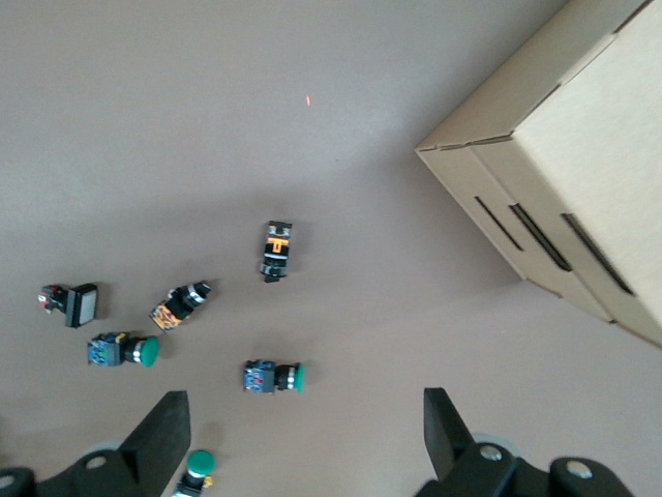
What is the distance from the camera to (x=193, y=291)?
50.4 centimetres

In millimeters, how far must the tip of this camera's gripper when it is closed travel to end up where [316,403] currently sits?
442

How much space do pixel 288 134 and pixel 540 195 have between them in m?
0.306

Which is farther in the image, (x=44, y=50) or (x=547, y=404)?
(x=547, y=404)

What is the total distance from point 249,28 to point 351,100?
146mm

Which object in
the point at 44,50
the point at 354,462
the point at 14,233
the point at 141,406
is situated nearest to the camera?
the point at 44,50

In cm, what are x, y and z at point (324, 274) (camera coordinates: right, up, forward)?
(-1.2, -3.3, 53.8)

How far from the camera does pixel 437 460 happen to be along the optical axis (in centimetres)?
12.8

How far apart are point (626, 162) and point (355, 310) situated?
1.169ft

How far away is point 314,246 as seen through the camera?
0.529m

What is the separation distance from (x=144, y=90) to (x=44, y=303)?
0.962 feet

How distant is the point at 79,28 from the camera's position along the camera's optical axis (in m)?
0.457

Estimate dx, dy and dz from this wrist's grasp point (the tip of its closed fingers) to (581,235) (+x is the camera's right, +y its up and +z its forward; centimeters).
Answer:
(19.7, 7.1, 13.4)

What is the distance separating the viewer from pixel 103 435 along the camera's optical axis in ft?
1.843

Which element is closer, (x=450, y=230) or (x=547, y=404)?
(x=450, y=230)

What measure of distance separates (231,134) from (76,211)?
218mm

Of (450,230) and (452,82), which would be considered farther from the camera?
(450,230)

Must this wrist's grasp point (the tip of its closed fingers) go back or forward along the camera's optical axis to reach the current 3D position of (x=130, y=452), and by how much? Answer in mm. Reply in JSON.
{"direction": "back", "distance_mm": 51}

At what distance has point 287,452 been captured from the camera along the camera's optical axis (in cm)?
58.9

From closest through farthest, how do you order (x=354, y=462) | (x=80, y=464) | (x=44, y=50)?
(x=80, y=464)
(x=44, y=50)
(x=354, y=462)

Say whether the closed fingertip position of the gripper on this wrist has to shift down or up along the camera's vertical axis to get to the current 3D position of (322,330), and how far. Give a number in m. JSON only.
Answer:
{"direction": "down", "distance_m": 0.052}

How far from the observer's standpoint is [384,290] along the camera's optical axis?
0.548 m

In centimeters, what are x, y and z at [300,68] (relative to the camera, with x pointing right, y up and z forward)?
(-4.0, 21.9, 48.3)

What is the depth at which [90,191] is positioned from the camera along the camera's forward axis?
0.494m

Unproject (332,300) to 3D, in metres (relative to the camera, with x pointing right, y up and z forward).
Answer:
(-0.001, -0.069, 0.546)

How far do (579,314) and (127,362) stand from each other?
643 mm

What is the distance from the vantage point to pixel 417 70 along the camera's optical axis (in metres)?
0.493
